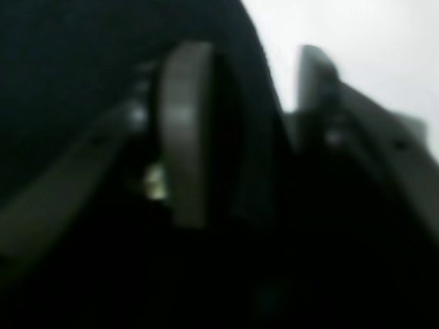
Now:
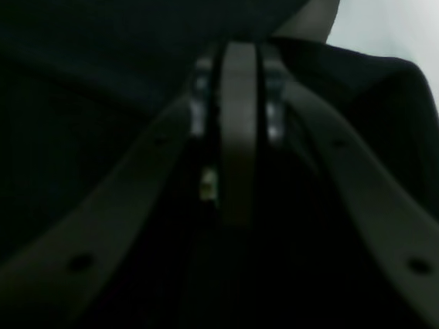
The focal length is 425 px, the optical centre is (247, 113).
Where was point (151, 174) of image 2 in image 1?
on the gripper
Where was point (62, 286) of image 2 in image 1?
on the gripper
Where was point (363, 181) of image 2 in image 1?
on the gripper
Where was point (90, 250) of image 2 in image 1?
on the gripper
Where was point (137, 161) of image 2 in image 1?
on the gripper
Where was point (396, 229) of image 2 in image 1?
on the gripper
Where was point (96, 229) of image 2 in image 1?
on the gripper
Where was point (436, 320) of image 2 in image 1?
on the gripper
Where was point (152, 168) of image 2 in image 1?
on the gripper
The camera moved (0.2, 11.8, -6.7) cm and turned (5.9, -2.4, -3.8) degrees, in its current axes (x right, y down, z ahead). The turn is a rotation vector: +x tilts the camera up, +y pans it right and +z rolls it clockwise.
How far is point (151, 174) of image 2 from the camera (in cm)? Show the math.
Same point in image 1: it moves with the camera, so can't triangulate
Depth ~ 7.7 cm
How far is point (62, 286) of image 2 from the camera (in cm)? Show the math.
Same point in image 1: it moves with the camera, so can't triangulate
Depth ~ 5.4 cm
